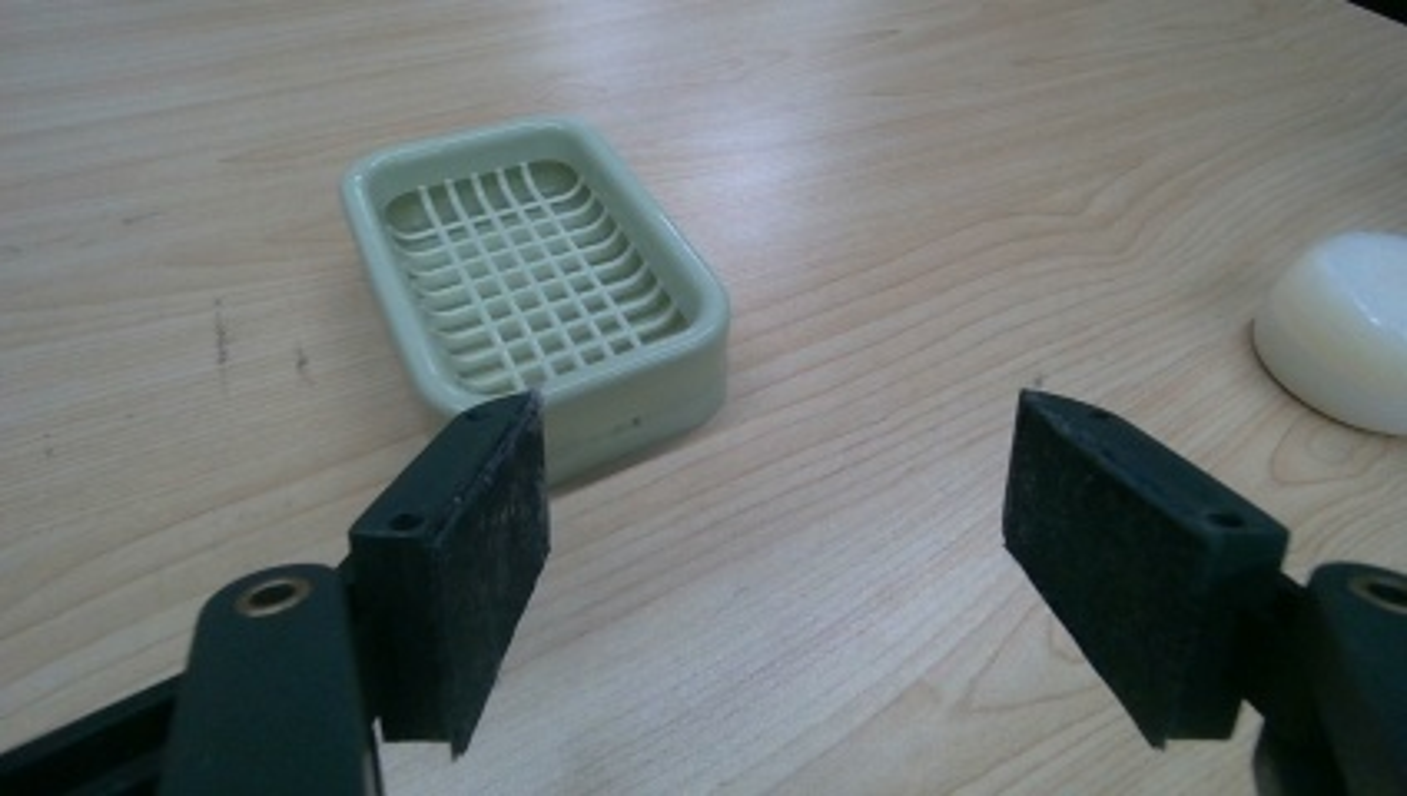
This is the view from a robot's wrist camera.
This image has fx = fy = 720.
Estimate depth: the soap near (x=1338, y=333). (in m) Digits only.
0.213
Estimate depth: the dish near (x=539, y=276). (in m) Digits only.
0.224
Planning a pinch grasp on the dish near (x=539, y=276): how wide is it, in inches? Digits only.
3.3
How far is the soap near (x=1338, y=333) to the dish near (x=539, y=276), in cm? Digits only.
24.1
